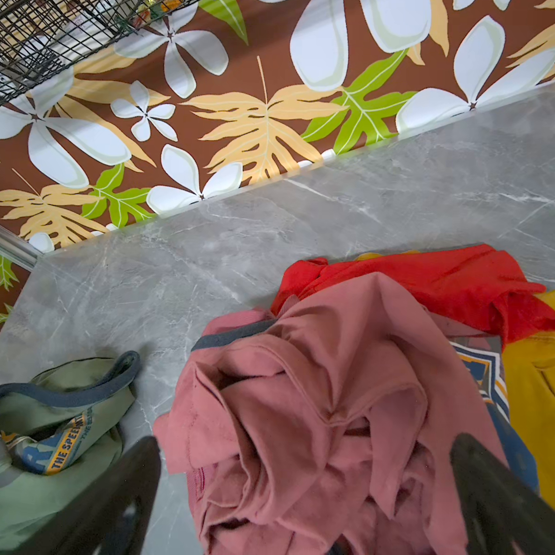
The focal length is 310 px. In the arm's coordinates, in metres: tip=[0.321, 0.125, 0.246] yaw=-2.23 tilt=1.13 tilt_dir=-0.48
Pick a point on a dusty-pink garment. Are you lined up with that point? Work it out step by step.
Dusty-pink garment: pixel (317, 418)
Going straight down, the gripper lands at: (375, 485)
Error right in the image ≈ -0.021 m
Error up in the image ≈ 0.029 m
Image right, in the arm's axes = (cos(yaw), sin(yaw)) = (cos(-2.23), sin(-2.23)) = (-0.612, -0.790)
Image up, in the arm's axes = (-sin(yaw), cos(yaw)) = (0.790, -0.612)
Move = error right × image right + error up × image up = -0.021 × (-0.612, -0.790) + 0.029 × (0.790, -0.612) = (0.036, -0.001) m
Goal = tip + move = (0.321, 0.125) + (0.036, -0.001) = (0.357, 0.124) m
Distance to move = √(0.036² + (-0.001)²) = 0.036 m
Lined up (within 0.02 m)? 0.036 ≥ 0.02, so no
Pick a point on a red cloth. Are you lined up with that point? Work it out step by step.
Red cloth: pixel (469, 283)
Going straight down, the gripper lands at: (375, 485)
Error right in the image ≈ 0.095 m
Error up in the image ≈ 0.134 m
Image right, in the arm's axes = (cos(yaw), sin(yaw)) = (cos(-2.23), sin(-2.23)) = (-0.612, -0.790)
Image up, in the arm's axes = (-sin(yaw), cos(yaw)) = (0.790, -0.612)
Move = error right × image right + error up × image up = 0.095 × (-0.612, -0.790) + 0.134 × (0.790, -0.612) = (0.048, -0.157) m
Goal = tip + move = (0.321, 0.125) + (0.048, -0.157) = (0.369, -0.032) m
Distance to move = √(0.048² + (-0.157)²) = 0.164 m
Lined up (within 0.02 m)? 0.164 ≥ 0.02, so no
